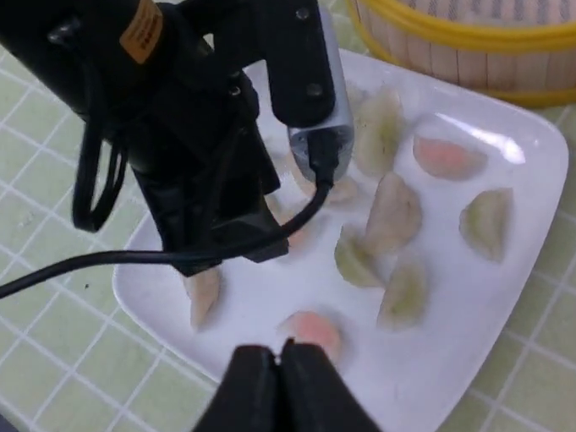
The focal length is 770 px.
- Suppose two grippers wait at opposite side edges of the image. Which one, right or left, has the shorter reach to the whitish dumpling at (x=485, y=216)?
- Right.
- To get the plate at (x=409, y=369) out of the picture by the longest sideways route, do I slide it right or left?
- Left.
- With columns numbered from the left edge, is the column shift that would bring the whitish dumpling at (x=485, y=216) to the centre negative or positive?
- Negative.
- Before grasping, the arm should get the plate at (x=409, y=369) into the image centre. Should the camera yaw left or right?
- Right.
